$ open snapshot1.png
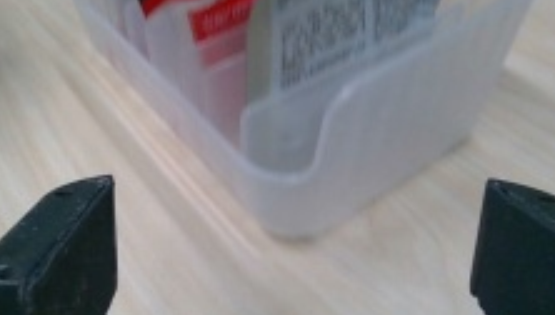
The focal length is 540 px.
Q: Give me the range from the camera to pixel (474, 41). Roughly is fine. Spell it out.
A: Eight inches.
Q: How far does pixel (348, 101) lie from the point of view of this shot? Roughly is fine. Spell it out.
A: Seven inches.
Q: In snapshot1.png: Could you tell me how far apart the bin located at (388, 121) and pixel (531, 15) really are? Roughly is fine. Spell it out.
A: Eight inches.
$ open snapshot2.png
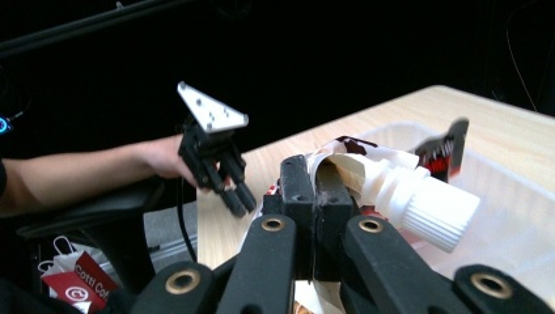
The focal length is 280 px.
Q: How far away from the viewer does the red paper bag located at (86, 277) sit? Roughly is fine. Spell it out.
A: Forty-four inches.
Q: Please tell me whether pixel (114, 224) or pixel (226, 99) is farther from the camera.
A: Pixel (226, 99).
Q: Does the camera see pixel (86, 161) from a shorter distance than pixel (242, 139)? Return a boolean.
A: True
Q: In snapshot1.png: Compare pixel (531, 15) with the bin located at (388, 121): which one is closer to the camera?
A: The bin located at (388, 121).
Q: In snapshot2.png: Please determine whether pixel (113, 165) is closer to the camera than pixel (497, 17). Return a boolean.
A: True
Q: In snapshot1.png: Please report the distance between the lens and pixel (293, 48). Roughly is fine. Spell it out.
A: Eight inches.
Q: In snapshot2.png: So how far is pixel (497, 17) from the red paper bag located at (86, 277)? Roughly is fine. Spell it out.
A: Seventy-eight inches.
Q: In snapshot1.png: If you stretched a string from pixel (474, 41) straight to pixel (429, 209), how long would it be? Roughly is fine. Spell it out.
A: Three inches.
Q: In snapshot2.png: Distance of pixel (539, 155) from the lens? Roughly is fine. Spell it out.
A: Sixteen inches.
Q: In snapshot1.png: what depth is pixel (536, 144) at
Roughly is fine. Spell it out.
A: Eleven inches.
